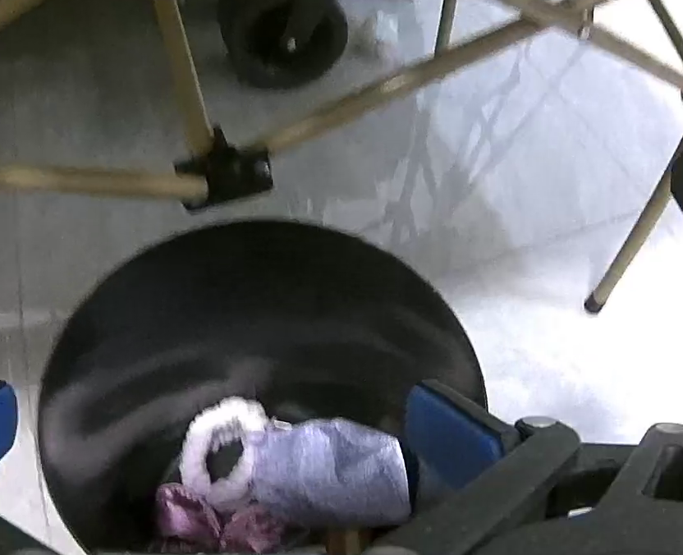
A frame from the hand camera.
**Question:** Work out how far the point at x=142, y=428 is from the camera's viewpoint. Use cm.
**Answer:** It's roughly 42.5 centimetres from the lens.

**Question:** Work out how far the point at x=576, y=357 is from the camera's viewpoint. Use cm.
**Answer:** It's roughly 63.2 centimetres from the lens.

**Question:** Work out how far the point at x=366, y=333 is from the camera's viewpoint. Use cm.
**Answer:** It's roughly 39.0 centimetres from the lens.

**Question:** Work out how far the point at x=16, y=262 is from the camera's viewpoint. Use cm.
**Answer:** It's roughly 62.4 centimetres from the lens.

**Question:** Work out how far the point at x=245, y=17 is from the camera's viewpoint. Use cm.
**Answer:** It's roughly 72.3 centimetres from the lens.

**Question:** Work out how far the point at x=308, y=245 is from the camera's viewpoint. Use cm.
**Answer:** It's roughly 35.2 centimetres from the lens.

